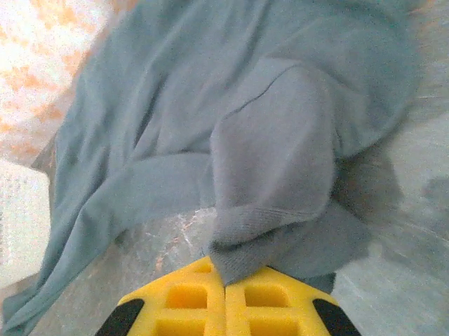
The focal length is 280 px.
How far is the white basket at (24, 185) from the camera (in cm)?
52.0
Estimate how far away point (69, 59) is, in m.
0.43
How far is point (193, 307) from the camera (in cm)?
7.2
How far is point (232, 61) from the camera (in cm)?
28.3
